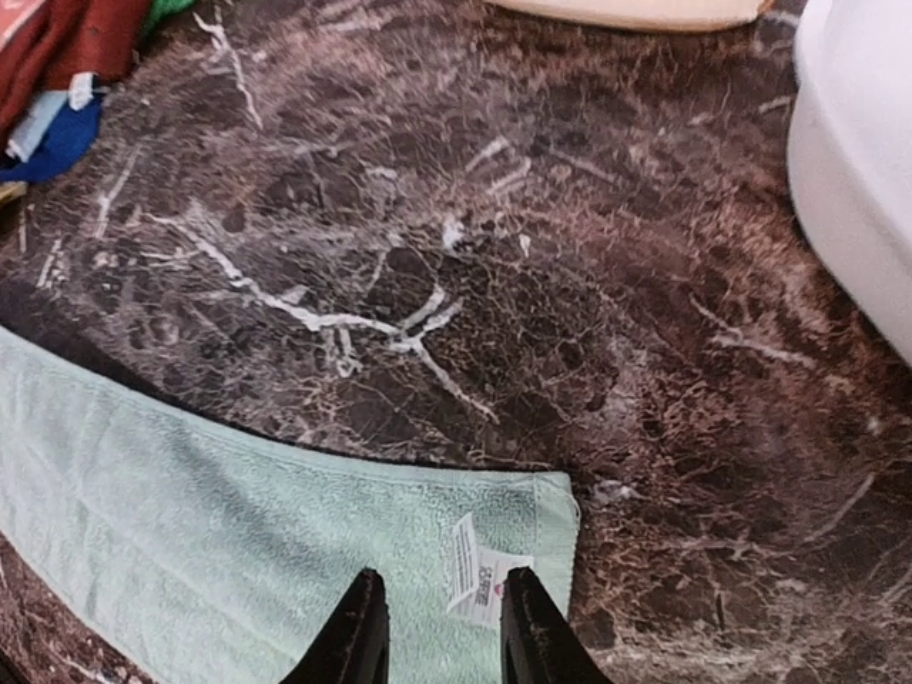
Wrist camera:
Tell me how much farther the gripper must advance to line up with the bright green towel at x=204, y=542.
approximately 7.6 cm
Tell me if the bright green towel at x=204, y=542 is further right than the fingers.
no
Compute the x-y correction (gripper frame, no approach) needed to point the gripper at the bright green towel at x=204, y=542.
left 11.3 cm and down 8.3 cm
